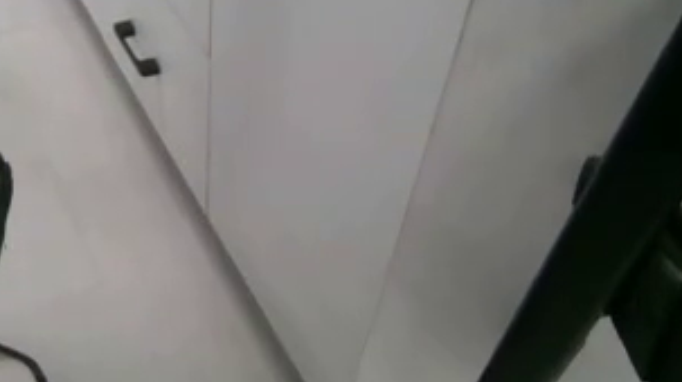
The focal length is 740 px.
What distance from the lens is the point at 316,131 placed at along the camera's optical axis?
19.95 inches

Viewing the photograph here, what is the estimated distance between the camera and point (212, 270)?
86.4 cm

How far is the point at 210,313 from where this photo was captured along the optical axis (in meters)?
0.828

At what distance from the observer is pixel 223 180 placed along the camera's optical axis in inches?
27.99

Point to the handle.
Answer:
[676,176]

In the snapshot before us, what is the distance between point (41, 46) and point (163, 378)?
602 mm

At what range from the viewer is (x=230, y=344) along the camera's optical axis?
806 mm

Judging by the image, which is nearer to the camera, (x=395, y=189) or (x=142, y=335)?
(x=395, y=189)

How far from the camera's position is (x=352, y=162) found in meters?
0.474

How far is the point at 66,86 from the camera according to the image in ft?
3.425

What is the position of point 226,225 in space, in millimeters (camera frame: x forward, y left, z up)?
(741, 120, -37)

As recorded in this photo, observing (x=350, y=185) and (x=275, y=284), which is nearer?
(x=350, y=185)

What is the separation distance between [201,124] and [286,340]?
230mm

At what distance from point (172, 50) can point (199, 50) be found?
0.267ft

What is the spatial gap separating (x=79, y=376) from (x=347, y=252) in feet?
1.348

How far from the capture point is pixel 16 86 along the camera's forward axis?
3.393ft

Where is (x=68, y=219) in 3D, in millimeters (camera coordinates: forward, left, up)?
(893, 348, -37)
